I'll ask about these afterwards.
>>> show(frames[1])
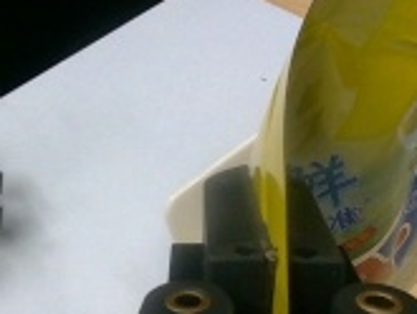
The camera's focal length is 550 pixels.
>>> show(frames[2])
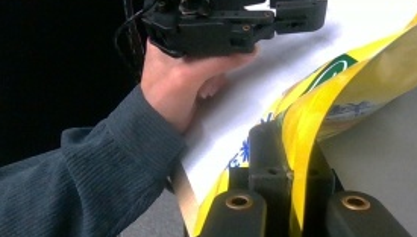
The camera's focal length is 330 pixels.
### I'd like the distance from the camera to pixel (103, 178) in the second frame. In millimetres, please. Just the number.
308

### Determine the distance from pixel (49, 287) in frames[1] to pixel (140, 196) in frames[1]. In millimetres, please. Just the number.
93

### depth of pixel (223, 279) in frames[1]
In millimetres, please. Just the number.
78

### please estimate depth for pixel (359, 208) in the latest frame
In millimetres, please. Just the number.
65

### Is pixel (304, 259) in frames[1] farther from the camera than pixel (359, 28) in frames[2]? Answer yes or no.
No

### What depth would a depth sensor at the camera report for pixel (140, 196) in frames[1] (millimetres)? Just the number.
409

